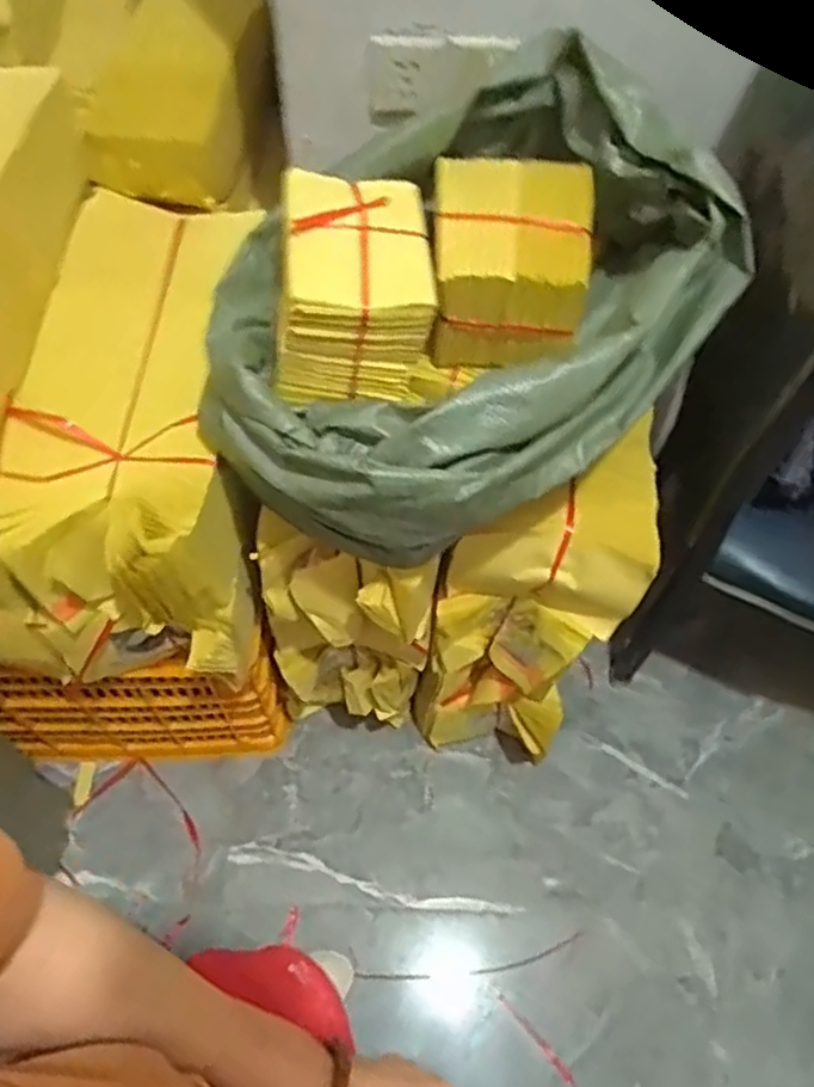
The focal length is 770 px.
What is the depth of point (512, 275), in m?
0.698
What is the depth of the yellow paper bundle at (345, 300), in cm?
70.3
